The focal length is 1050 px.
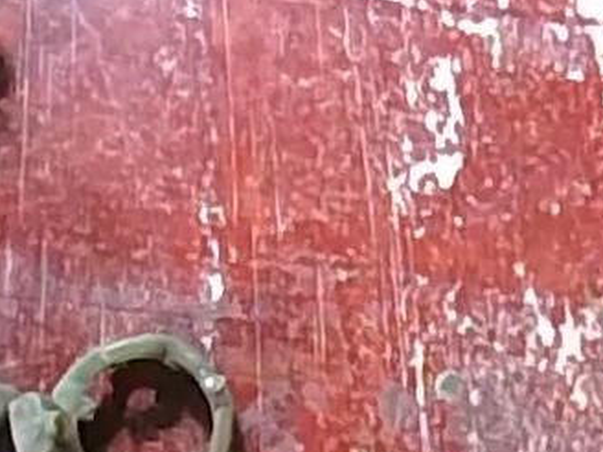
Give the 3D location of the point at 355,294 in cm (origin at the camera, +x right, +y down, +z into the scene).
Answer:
(0.8, 1.0, 15.6)

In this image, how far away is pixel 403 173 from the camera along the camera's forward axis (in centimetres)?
15.9

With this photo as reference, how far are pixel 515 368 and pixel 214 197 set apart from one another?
5.0 centimetres

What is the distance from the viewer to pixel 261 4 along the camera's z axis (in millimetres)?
163

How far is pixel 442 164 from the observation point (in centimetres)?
15.9

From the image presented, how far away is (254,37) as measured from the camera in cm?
16.2

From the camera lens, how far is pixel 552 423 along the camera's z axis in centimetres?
15.3

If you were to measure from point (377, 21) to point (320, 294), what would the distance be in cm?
4.3

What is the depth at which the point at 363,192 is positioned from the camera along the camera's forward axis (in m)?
0.16

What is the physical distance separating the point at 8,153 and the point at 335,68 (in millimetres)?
52

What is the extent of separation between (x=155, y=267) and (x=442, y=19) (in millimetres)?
58

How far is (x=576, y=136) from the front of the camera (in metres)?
0.16

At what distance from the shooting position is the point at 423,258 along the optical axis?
0.16m

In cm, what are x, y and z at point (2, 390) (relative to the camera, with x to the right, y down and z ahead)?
(-4.2, 2.3, 14.7)

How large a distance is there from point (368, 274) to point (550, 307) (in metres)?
0.03

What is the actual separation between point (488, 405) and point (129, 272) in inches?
2.17

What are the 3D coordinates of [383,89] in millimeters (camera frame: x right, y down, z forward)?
(12, -21, 161)

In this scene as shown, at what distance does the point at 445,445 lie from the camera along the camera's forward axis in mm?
152
